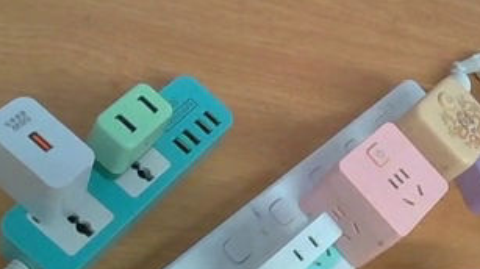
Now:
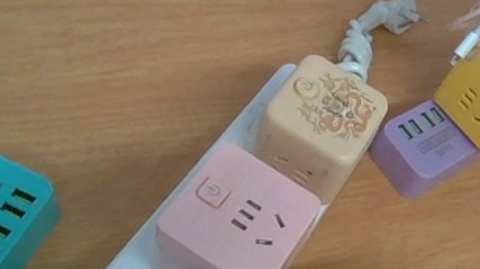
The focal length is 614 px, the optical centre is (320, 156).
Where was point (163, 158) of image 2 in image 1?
[300, 124]
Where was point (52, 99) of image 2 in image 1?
[224, 51]
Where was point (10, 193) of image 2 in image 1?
[201, 113]
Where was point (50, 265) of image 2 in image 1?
[208, 179]
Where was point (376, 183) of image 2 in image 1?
[451, 194]
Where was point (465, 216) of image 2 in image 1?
out of view
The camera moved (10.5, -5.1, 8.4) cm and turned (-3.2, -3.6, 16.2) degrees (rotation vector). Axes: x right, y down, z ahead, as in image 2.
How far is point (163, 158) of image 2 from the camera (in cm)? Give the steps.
Same point in image 1: (300, 124)
Lens distortion: small
Without the rotation = (300, 124) rotated by (3.2, 3.6, -16.2) degrees = (325, 91)
Parallax in x = 325 - 163 = 162 px
Pixels from centre = 325 - 320 = 5 px
Depth = (focal length · move right - pixels from centre · move ahead) / parallax = (614 · 10.5 - 5 · 8.4) / 162 = (6447 - 42) / 162 = 6405 / 162 = 39.5 cm
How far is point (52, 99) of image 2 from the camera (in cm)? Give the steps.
Same point in image 1: (224, 51)
Lens distortion: small
Without the rotation = (224, 51) rotated by (3.2, 3.6, -16.2) degrees = (232, 43)
Parallax in x = 232 - 52 = 180 px
Pixels from centre = 232 - 320 = -88 px
Depth = (focal length · move right - pixels from centre · move ahead) / parallax = (614 · 10.5 - (-88) · 8.4) / 180 = (6447 - (-739.2)) / 180 = 7186.2 / 180 = 39.9 cm
